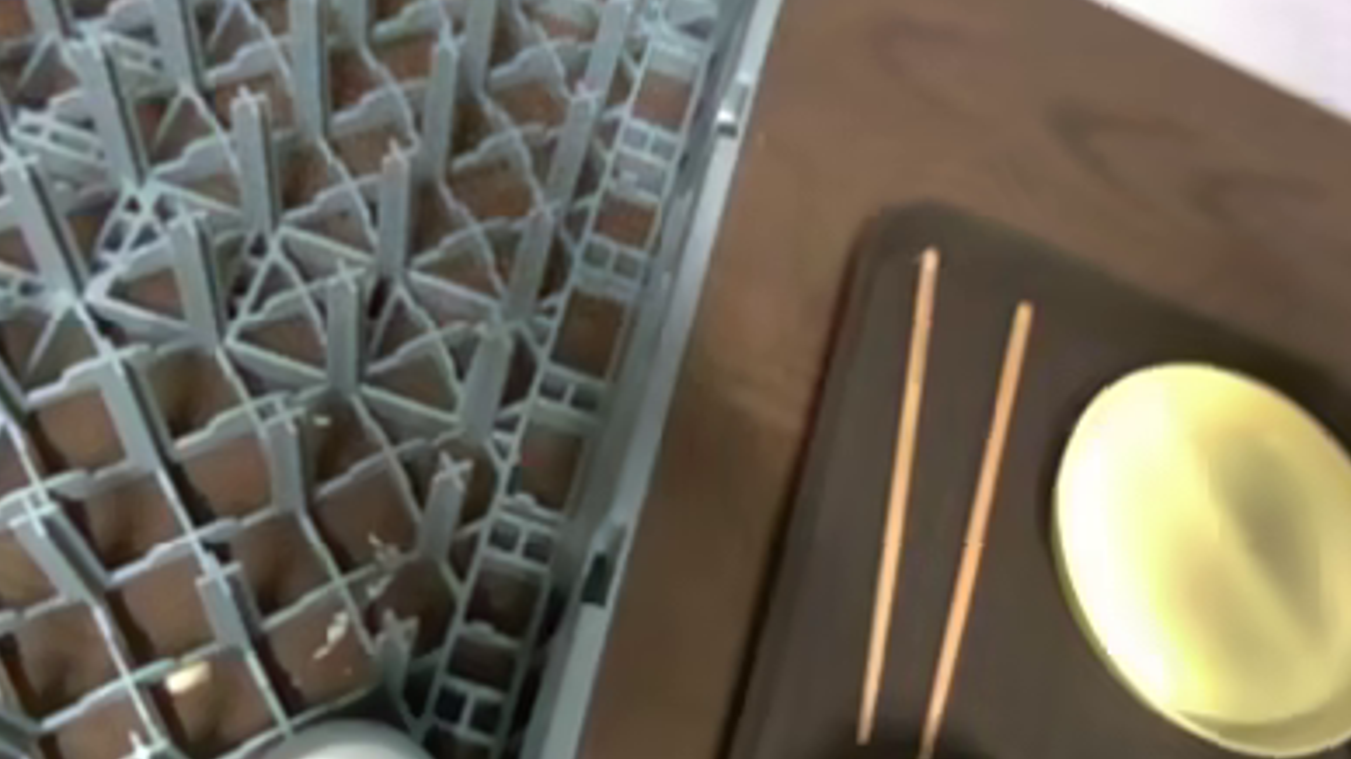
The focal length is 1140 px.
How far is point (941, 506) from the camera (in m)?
0.499
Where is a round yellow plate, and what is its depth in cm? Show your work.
Location: (1230, 569)
Opposite edges: (1111, 385), (1346, 738)
Span in pixels = √((1346 − 1111)² + (738 − 385)²) = 424 px
True span ≈ 18.7 cm
Depth = focal length × true span ÷ span in pixels = 1140 × 18.7 ÷ 424 = 50.3 cm
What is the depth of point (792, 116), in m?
0.560
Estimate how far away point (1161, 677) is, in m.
0.494
